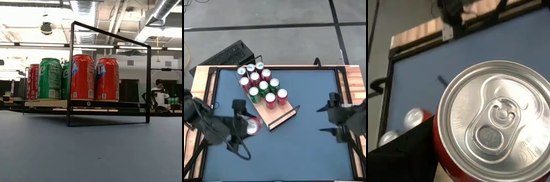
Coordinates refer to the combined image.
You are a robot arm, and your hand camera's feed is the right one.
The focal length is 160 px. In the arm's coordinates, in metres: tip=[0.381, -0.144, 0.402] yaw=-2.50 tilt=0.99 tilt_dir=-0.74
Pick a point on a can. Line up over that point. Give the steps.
Can: at (502, 121)
Going straight down, the gripper lands at: (493, 121)
Offset right in the picture ≈ 0.010 m
Offset up in the picture ≈ -0.016 m
Picture right, in the arm's axes = (cos(yaw), sin(yaw)) = (cos(-2.50), sin(-2.50)) = (-0.801, -0.598)
Picture up, in the arm's axes = (-sin(yaw), cos(yaw)) = (0.598, -0.801)
Move = offset right × picture right + offset up × picture up = 0.010 × (-0.801, -0.598) + (-0.016) × (0.598, -0.801) = (-0.018, 0.007) m
Goal = tip + move = (0.381, -0.144) + (-0.018, 0.007) = (0.363, -0.137) m
Distance to move = √((-0.018)² + 0.007²) = 0.019 m
Already lined up (within 0.02 m)? 0.019 < 0.02, so yes
